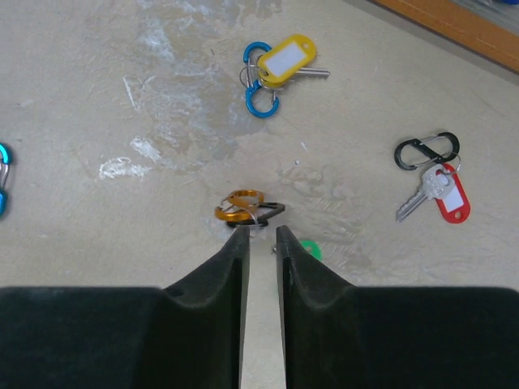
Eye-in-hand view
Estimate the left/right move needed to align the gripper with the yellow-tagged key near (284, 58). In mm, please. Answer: 14 mm right.
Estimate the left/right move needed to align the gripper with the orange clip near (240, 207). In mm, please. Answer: 13 mm left.
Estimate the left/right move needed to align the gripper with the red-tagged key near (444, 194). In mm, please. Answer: 137 mm right.
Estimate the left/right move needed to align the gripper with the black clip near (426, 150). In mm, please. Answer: 120 mm right.
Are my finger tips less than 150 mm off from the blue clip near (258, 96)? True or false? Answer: True.
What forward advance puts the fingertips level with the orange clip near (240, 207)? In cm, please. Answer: 3.4 cm.
